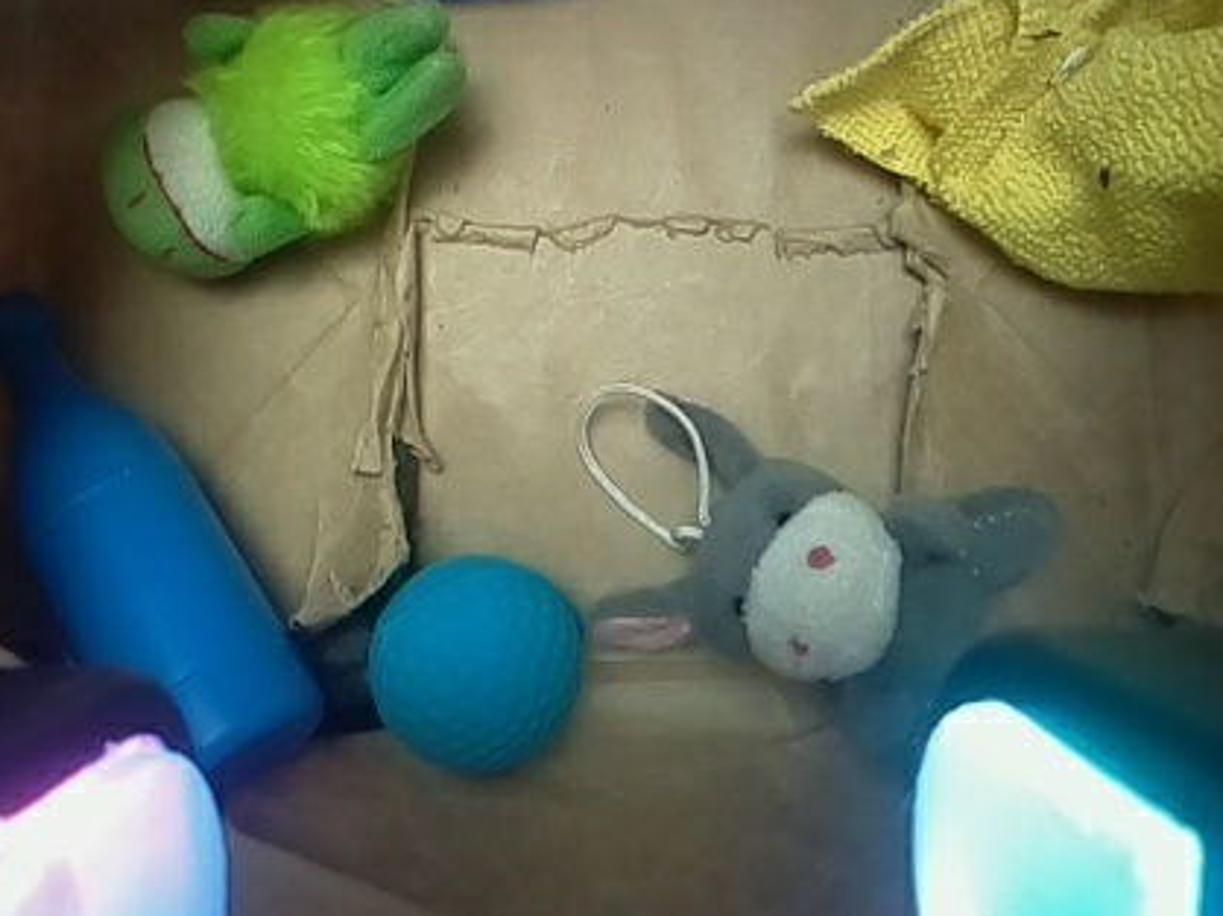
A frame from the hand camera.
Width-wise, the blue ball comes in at 3.9 centimetres.
